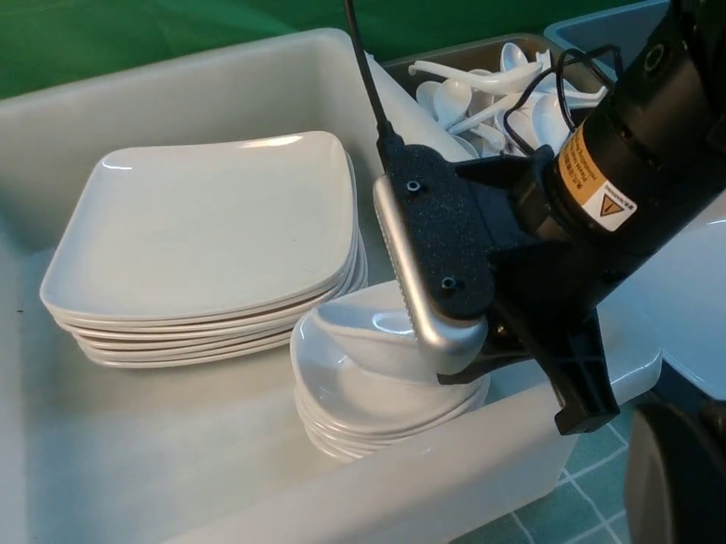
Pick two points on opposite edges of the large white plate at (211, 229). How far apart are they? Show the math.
Real span: about 24.3 cm
Edge pixels: (60, 241), (353, 215)
Apparent span = sqrt((353 - 60)^2 + (241 - 215)^2) = 294 px
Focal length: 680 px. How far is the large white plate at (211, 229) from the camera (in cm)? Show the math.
Depth = focal length * real span / apparent span = 680 * 24.3 / 294 = 56.2 cm
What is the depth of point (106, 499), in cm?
48.3
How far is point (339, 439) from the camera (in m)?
0.435
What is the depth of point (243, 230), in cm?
57.2
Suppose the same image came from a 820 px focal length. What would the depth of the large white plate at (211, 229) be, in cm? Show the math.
Depth = focal length * real span / apparent span = 820 * 24.3 / 294 = 67.8 cm
